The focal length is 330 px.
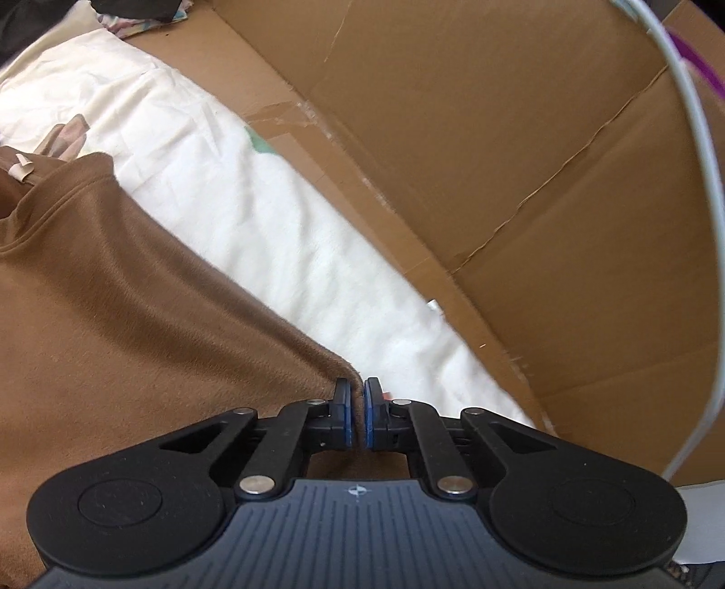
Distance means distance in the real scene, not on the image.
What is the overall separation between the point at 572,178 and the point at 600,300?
0.069 meters

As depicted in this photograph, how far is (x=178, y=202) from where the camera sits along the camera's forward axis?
0.579 ft

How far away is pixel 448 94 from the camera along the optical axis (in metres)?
0.177

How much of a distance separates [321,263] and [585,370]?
7.11 inches

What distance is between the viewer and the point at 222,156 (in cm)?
19.9

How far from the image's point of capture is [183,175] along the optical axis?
184mm

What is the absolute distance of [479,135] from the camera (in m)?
0.176

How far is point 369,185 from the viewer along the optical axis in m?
0.258

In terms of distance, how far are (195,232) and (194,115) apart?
0.365 ft

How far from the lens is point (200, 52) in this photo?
0.270 meters

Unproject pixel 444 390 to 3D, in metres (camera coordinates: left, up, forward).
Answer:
(-0.049, -0.048, 0.186)

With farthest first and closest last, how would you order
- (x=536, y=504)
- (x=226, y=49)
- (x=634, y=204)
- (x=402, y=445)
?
(x=226, y=49) > (x=634, y=204) > (x=402, y=445) > (x=536, y=504)

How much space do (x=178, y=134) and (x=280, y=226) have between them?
0.111m

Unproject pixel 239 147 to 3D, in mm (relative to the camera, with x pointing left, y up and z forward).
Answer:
(85, 112, 208)

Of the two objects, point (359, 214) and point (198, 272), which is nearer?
point (198, 272)

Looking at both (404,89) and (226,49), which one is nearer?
(404,89)

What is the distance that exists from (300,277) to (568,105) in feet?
0.576

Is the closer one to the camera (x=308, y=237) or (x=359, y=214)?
(x=308, y=237)

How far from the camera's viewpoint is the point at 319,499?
54 mm

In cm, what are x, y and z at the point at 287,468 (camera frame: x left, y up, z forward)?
(1.4, -3.2, 6.1)

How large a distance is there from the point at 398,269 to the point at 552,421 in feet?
0.544

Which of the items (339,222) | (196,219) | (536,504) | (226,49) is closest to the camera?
(536,504)

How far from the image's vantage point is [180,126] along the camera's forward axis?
196 mm
